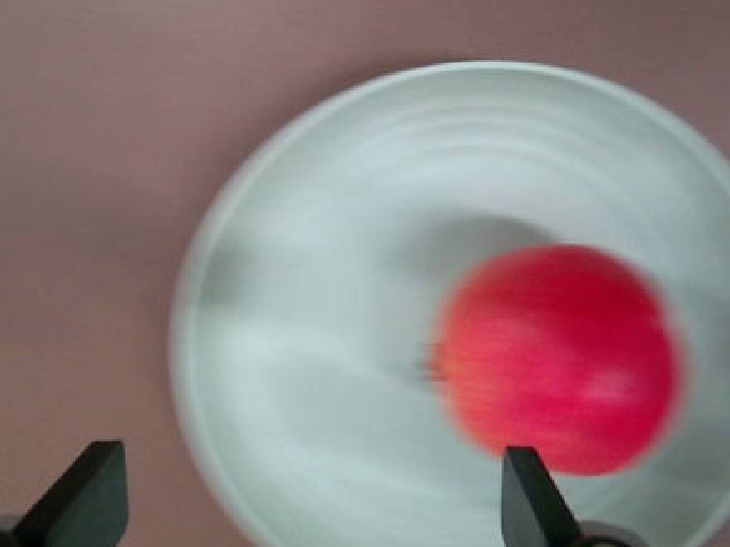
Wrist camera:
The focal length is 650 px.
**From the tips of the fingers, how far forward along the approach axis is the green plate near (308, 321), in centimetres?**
9.8

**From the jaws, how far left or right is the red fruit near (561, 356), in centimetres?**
right: 7.2

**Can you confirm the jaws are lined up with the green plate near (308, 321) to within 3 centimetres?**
yes

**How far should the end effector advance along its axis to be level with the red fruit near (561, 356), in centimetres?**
3.3

